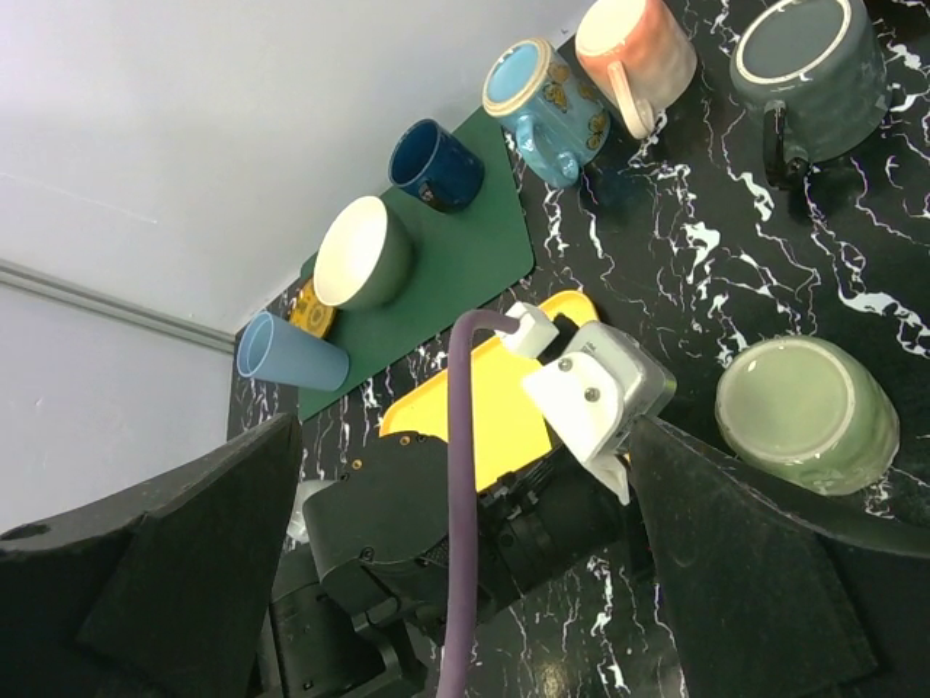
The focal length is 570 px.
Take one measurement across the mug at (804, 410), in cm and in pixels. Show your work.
Real size ≈ 11.3 cm
Edges: (725, 371), (894, 455)
Size in pixels = sqrt((894 - 725)^2 + (455 - 371)^2) = 189 px
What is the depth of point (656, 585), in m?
0.424
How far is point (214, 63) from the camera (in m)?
0.661
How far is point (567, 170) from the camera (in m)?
0.568
